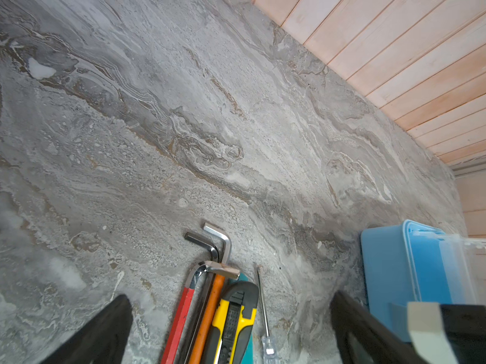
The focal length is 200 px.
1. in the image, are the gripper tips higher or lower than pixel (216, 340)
higher
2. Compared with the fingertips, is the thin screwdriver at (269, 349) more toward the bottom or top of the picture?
bottom
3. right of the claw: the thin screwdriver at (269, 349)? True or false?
true
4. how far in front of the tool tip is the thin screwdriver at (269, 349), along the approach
about 7.1 centimeters
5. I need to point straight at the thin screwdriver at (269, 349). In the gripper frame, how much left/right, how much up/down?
right: 4.7 centimeters, then down: 17.6 centimeters
